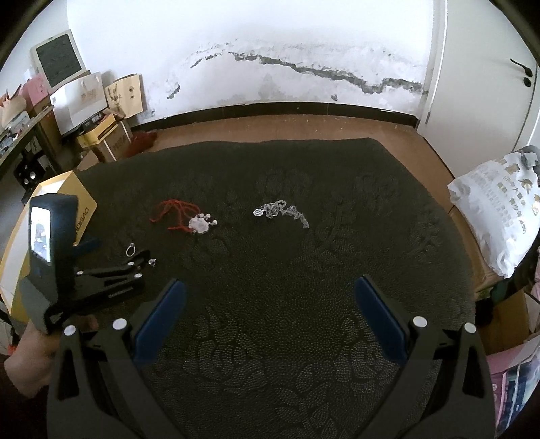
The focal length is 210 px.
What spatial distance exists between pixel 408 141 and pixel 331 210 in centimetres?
142.8

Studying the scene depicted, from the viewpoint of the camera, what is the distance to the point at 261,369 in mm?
173

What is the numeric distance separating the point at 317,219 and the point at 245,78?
55.10 inches

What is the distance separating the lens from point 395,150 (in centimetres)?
113.3

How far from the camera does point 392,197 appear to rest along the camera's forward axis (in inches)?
11.86

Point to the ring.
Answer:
(131, 250)

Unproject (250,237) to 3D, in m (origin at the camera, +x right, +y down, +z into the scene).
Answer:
(-0.027, 0.022, 0.273)

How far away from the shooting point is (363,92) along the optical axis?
1222 mm

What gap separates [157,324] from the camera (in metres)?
0.07

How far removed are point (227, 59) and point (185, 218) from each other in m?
1.38

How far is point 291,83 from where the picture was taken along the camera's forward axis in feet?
4.08

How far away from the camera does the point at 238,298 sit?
0.735 ft

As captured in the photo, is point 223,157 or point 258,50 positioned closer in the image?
point 223,157

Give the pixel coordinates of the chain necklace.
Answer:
(270,210)

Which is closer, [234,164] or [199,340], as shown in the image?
[199,340]

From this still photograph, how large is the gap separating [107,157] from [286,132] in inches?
51.89

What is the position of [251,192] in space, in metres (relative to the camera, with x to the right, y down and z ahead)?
(-0.032, -0.046, 0.323)

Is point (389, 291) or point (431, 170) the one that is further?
point (431, 170)

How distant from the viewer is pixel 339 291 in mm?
221
